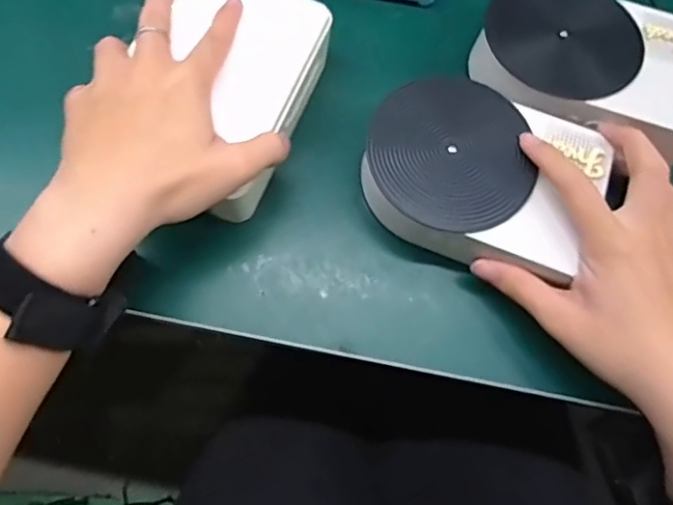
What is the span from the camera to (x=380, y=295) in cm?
35.6

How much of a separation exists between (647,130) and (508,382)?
166 mm

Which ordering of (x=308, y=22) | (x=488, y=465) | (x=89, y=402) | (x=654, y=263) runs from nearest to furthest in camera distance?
(x=654, y=263) < (x=308, y=22) < (x=488, y=465) < (x=89, y=402)

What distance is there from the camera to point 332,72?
1.281 ft

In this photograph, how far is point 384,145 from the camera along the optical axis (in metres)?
0.34

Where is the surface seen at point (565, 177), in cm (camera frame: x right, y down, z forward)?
(12.3, -4.2, 31.7)

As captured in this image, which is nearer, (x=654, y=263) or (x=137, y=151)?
(x=137, y=151)

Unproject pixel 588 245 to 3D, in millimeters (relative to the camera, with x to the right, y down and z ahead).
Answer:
(132, -5, 315)

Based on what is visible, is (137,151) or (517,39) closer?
(137,151)

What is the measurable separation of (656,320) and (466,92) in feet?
0.52

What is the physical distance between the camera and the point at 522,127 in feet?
1.11

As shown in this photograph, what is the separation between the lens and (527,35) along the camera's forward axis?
35.3 centimetres

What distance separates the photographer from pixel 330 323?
13.77 inches

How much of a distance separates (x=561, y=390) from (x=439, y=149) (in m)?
0.15

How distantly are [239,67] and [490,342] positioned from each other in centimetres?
21.9

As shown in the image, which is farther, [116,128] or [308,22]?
[308,22]

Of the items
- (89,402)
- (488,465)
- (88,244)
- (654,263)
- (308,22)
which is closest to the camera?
(88,244)

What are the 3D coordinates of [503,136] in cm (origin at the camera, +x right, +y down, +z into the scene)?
(9.6, -6.8, 33.5)

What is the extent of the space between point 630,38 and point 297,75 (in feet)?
0.70

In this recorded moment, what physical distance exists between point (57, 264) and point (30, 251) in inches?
0.60

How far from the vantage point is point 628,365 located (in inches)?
12.12

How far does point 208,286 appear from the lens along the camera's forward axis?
1.144 feet

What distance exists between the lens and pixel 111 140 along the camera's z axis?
0.875 feet
